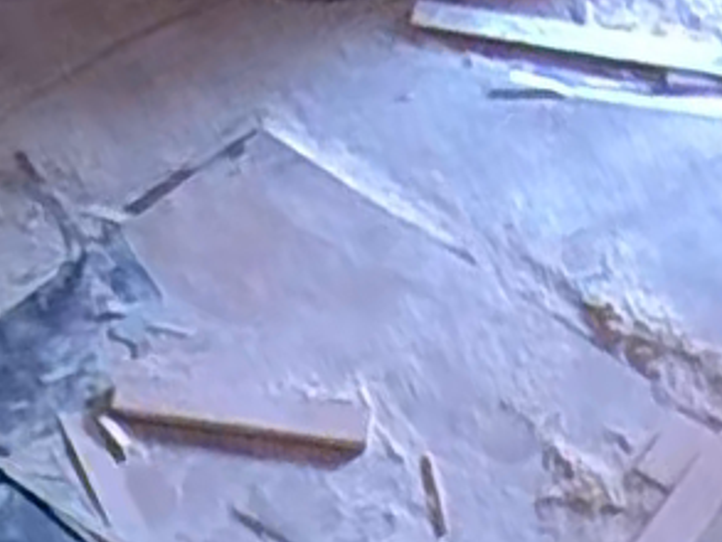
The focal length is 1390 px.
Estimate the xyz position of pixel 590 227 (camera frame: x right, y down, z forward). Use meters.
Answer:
(0.302, -0.056, 1.851)

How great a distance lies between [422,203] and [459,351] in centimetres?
27.7

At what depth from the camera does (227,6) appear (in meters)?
2.276

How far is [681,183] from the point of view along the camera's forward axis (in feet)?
6.276

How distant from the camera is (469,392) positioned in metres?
1.679

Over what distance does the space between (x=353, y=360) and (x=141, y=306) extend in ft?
0.924

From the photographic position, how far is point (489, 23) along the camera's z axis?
2115 mm

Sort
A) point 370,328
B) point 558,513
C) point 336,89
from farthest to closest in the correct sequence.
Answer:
point 336,89, point 370,328, point 558,513

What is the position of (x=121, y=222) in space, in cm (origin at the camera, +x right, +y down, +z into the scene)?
(-32.0, -6.4, 186.9)

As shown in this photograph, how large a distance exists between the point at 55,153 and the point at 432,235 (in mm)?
547

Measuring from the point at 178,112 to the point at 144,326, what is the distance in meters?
0.420

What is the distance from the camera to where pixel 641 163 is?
1.932m

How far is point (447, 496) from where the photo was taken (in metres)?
1.592

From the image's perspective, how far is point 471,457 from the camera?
63.72 inches

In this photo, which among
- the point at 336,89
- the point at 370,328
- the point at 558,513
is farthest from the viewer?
the point at 336,89

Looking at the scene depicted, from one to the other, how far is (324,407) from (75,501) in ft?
1.026

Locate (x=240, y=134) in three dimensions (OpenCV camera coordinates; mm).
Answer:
(-171, -193, 1988)

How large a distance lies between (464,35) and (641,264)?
0.492m

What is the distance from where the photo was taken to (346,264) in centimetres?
183.5

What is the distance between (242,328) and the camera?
174.1 cm

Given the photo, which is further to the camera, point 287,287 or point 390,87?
point 390,87

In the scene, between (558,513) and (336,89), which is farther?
(336,89)
